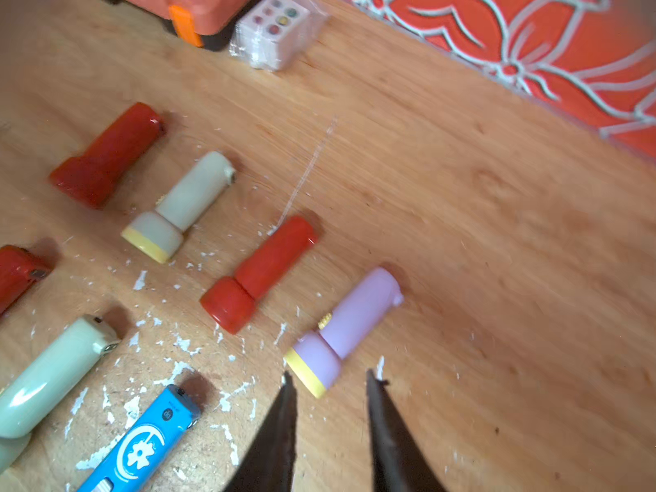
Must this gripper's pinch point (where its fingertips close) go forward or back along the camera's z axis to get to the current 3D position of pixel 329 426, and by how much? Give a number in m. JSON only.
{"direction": "forward", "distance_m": 0.159}

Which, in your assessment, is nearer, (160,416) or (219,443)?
(160,416)

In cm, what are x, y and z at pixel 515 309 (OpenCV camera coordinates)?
(20.4, 6.4, 29.9)

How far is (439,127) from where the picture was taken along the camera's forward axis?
14.68 inches

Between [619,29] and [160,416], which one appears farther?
[619,29]

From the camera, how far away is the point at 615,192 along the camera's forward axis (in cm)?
35.6

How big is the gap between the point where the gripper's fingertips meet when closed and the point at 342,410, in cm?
18.9

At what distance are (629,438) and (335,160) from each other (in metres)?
0.400

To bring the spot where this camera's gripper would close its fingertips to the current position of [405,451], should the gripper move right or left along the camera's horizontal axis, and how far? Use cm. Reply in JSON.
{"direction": "right", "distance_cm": 1.6}

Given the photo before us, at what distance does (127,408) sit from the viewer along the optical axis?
25.1 centimetres

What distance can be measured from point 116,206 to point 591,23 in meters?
0.605

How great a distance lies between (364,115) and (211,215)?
0.764ft

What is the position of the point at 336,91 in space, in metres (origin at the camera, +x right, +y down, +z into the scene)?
(0.012, -0.203, 0.382)

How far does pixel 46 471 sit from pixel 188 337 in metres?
0.138

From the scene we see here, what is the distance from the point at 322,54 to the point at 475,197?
290 mm

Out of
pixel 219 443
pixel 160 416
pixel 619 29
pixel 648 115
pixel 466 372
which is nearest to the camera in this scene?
pixel 160 416

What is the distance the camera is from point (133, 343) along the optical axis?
0.267 m

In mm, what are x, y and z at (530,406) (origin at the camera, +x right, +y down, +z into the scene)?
(198, 146, 270)

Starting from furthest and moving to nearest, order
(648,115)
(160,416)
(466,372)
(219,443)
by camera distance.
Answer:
(648,115) > (466,372) > (219,443) > (160,416)

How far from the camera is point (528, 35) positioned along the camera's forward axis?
14.72 inches

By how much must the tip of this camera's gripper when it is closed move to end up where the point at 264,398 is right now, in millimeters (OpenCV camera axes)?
(-61, 83, 163)

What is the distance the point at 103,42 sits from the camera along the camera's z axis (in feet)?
1.250

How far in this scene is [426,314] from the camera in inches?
11.50

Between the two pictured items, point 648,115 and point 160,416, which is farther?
point 648,115

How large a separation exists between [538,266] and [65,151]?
1.861 feet

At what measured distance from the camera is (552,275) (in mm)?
314

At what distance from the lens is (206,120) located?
13.85 inches
